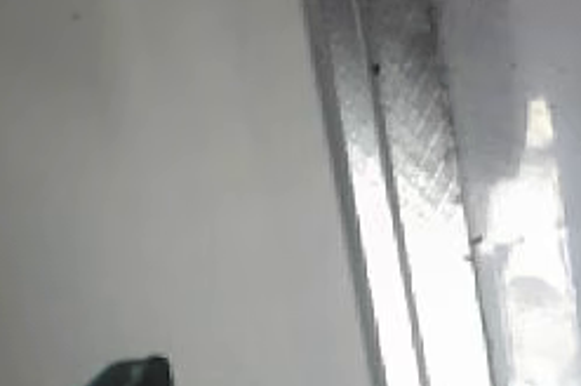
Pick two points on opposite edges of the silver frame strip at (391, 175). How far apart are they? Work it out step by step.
Real size: about 1.8 cm
Edge pixels: (340, 184), (454, 165)
Size in the image = sqrt((454 - 340)^2 + (184 - 165)^2) = 116 px
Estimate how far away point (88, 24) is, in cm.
17.2
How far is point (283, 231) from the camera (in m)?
0.18
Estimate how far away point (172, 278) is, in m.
0.18
